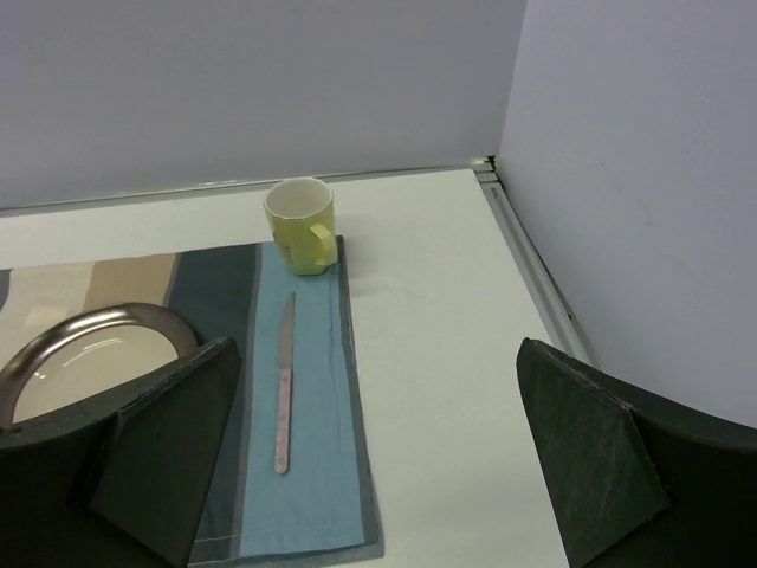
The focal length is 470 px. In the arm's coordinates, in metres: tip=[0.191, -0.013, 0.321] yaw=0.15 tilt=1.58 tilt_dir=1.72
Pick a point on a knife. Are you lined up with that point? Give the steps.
Knife: pixel (288, 320)
Going straight down, the gripper lands at: (389, 562)
Offset right in the picture ~ -0.121 m
Offset up in the picture ~ 0.260 m
Picture right, in the arm's axes = (cos(yaw), sin(yaw)) = (cos(0.15), sin(0.15)) = (0.989, 0.149)
Picture up, in the arm's axes = (-sin(yaw), cos(yaw)) = (-0.149, 0.989)
Move = offset right * picture right + offset up * picture up = -0.121 * (0.989, 0.149) + 0.260 * (-0.149, 0.989) = (-0.158, 0.239) m
Goal = tip + move = (0.191, -0.013) + (-0.158, 0.239) = (0.033, 0.226) m
Distance to move = sqrt((-0.158)**2 + 0.239**2) = 0.287 m
Lined up (within 0.02 m)? 0.287 >= 0.02, so no
